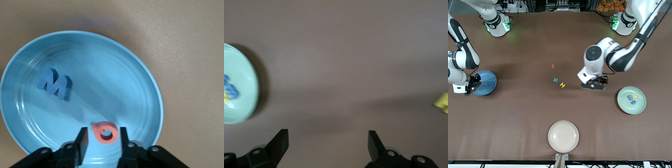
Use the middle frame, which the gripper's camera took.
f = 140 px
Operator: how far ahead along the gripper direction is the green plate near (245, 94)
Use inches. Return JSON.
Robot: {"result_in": 7}
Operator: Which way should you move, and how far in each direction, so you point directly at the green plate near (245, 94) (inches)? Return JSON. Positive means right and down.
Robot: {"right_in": -9, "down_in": -1}
